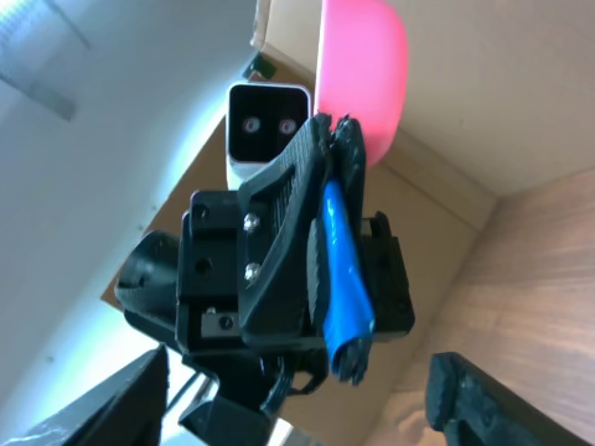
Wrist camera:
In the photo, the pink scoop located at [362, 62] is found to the right of the gripper.
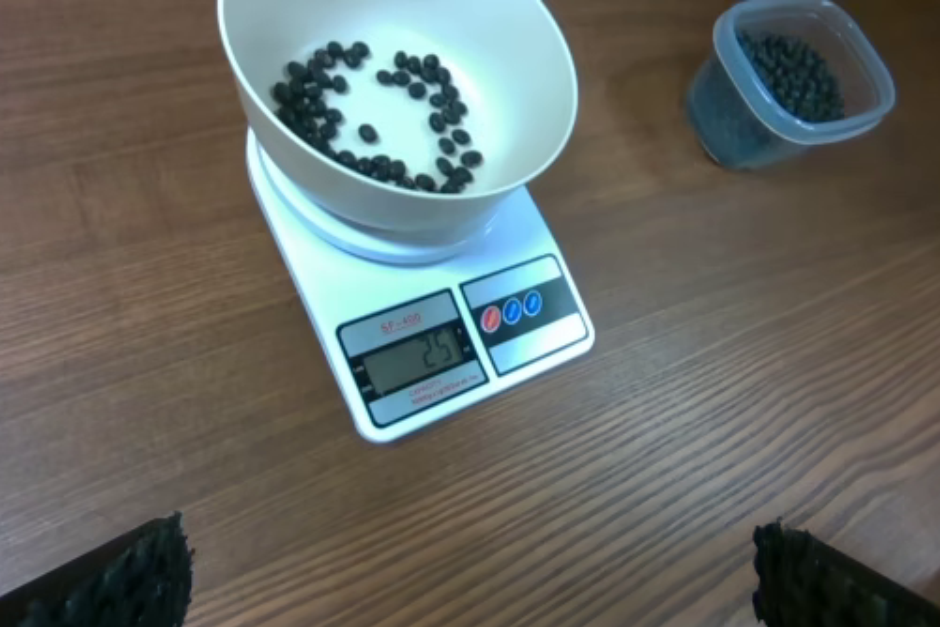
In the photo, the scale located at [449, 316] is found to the left of the gripper.
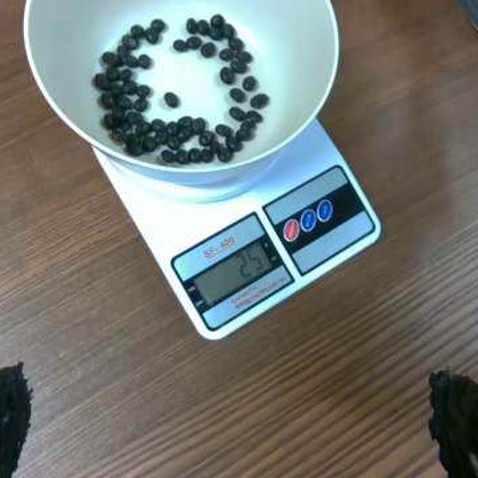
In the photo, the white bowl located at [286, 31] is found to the right of the gripper.
